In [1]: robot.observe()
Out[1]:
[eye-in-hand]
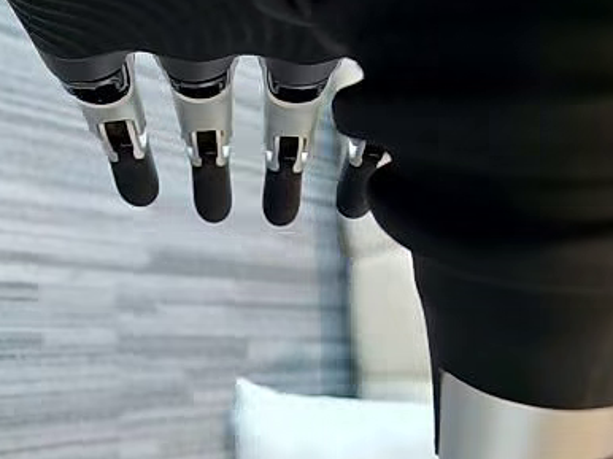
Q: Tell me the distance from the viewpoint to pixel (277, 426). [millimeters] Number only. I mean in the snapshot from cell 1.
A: 609
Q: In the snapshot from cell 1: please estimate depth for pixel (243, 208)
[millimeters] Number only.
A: 763
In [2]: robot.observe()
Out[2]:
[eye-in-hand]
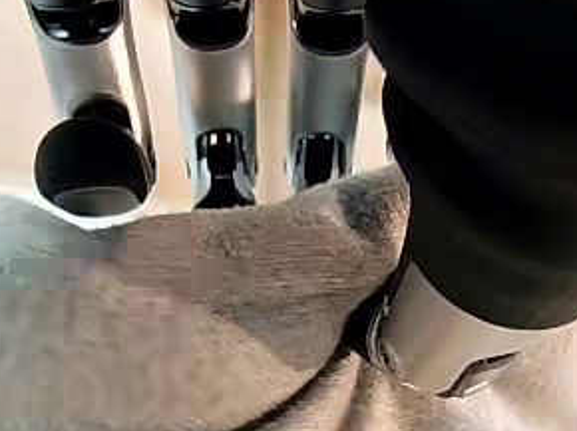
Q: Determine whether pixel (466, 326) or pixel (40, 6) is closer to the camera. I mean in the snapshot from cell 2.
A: pixel (466, 326)
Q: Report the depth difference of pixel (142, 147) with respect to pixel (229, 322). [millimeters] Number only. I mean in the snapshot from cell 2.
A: 61
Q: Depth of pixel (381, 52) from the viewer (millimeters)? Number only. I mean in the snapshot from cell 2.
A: 64
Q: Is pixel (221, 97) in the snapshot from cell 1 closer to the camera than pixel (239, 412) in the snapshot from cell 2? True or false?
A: False.
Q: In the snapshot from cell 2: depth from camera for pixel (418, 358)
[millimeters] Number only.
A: 91
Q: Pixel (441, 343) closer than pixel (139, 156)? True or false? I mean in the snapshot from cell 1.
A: True.
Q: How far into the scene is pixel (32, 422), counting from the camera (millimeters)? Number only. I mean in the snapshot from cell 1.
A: 511
